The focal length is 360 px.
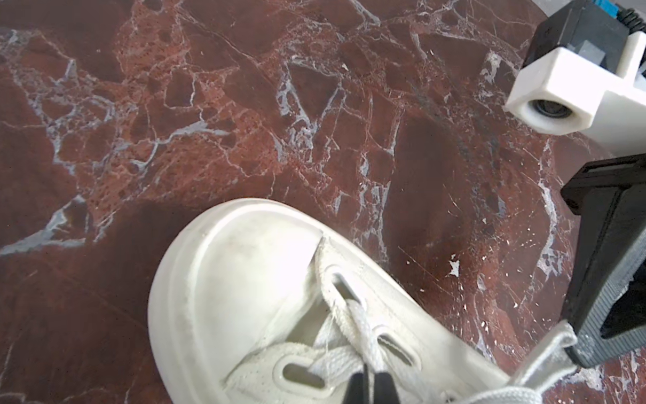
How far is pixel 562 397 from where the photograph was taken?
231 millimetres

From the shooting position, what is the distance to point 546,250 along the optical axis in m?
0.279

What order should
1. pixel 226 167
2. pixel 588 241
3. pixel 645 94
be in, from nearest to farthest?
pixel 645 94 → pixel 588 241 → pixel 226 167

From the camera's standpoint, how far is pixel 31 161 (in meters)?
0.192

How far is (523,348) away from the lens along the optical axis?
0.237 m

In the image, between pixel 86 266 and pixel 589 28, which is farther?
pixel 86 266

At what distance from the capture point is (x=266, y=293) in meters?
0.155

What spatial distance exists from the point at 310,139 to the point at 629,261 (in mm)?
187

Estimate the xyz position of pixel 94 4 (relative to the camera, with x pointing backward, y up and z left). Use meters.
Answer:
(-0.234, 0.112, 0.136)

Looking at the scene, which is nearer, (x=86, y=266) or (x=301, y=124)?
(x=86, y=266)

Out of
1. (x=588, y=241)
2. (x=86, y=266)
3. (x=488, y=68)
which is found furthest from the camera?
(x=488, y=68)

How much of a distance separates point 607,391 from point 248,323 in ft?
0.890

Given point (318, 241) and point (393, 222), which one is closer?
point (318, 241)

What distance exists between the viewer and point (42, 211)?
0.185 meters

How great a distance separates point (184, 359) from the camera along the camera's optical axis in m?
0.145

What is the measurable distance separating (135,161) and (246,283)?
100 mm

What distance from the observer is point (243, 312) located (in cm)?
15.1

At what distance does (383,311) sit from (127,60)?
0.654ft

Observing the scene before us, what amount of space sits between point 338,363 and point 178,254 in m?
0.077

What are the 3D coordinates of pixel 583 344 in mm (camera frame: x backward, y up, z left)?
(-146, -59, -115)

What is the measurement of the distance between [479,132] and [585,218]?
15.3 centimetres

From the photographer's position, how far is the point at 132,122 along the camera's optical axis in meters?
0.214

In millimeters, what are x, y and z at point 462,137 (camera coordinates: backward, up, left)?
(-298, 53, -122)
